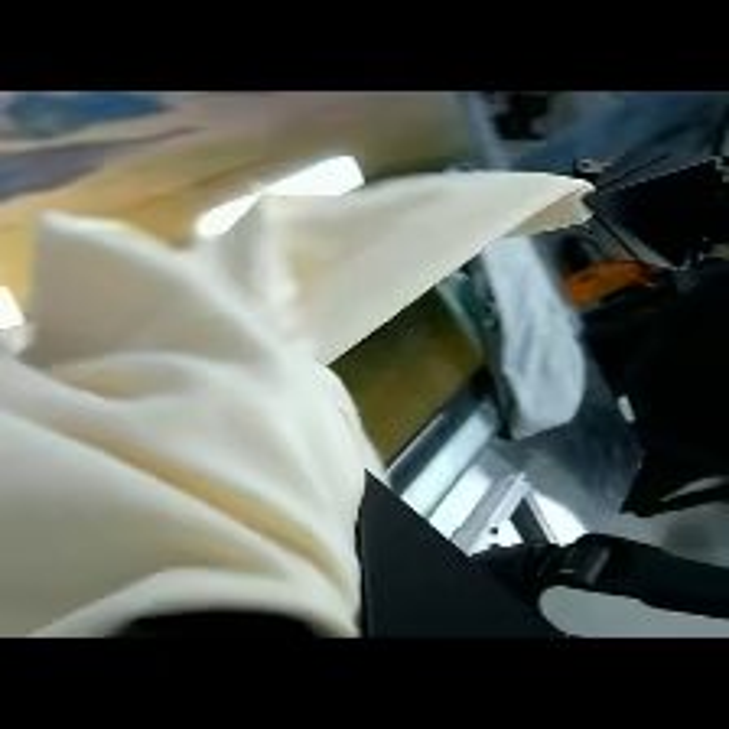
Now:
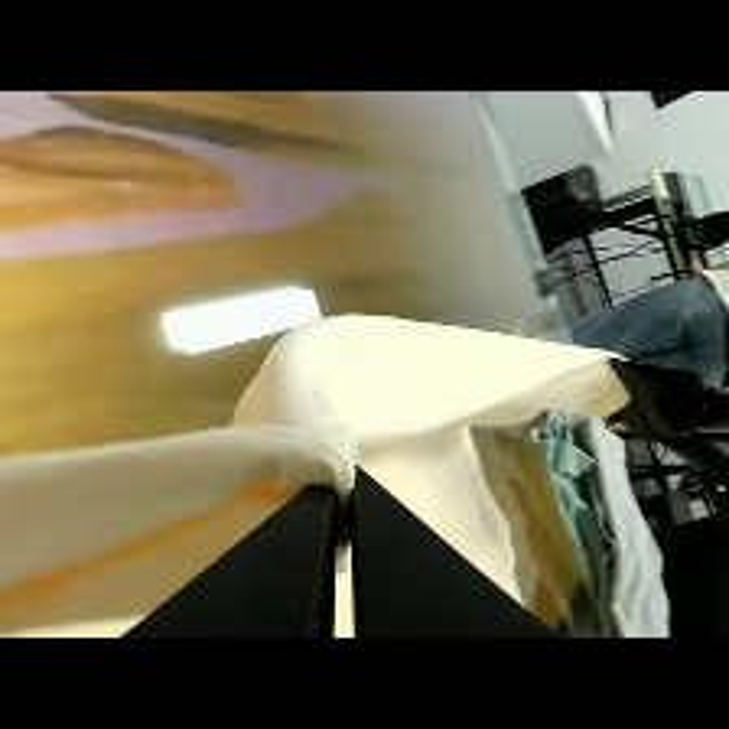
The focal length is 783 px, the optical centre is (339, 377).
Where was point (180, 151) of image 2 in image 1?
out of view
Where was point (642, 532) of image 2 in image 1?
[536, 292]
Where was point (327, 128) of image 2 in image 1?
out of view
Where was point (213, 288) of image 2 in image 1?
out of view
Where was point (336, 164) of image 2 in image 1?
out of view
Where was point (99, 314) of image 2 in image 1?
out of view
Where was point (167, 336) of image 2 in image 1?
out of view
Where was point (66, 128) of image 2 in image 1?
out of view
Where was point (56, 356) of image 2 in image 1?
out of view
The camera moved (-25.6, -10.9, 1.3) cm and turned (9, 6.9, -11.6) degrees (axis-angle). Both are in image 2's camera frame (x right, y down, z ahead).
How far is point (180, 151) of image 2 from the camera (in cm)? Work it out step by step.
In image 1: out of view, so can't triangulate
Depth by eye ≈ 52.2 cm
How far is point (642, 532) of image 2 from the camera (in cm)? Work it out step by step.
In image 1: (536, 292)
Lens distortion: small
Corrected for the turn = (536, 292) rotated by (-9, -6.9, 11.6) degrees = (439, 446)
Shift in x = 439 − 642 = -203 px
Pixels from centre = 439 − 339 = 100 px
Depth = (focal length × move right − pixels from centre × move ahead) ÷ shift = (783 × (-25.6) − 100 × 1.3) ÷ (-203) = (-20044.8 − 130) ÷ (-203) = -20174.8 ÷ (-203) = 99.4 cm
